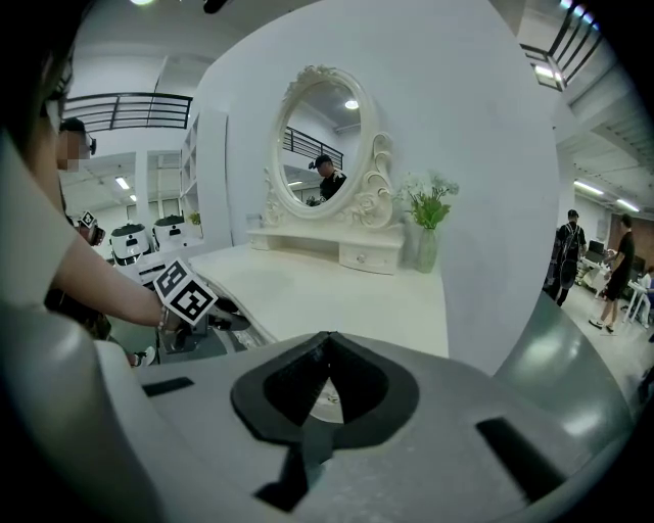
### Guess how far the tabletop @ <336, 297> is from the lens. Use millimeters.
Approx. 308 mm.

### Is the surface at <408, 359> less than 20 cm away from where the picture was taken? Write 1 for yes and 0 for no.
1

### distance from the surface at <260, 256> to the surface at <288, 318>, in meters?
Approx. 0.435 m.

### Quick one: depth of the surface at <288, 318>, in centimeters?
Approx. 24.4 cm.

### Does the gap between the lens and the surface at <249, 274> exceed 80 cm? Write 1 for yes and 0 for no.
0

